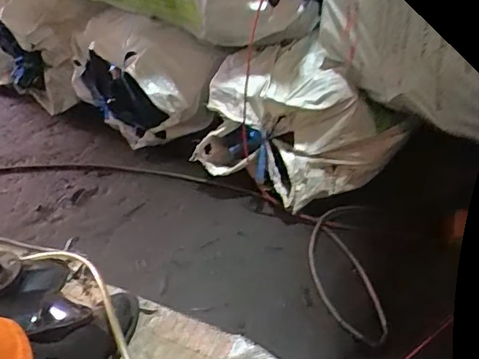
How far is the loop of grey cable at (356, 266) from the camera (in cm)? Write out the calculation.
Edge pixels: (349, 205), (372, 347)
Physical size ≈ 24.7 cm
Size in the image = √((372 − 349)² + (347 − 205)²) = 144 px
Focal length ≈ 510 px
Depth = focal length × physical size / size in the image = 510 × 24.7 / 144 = 87.5 cm
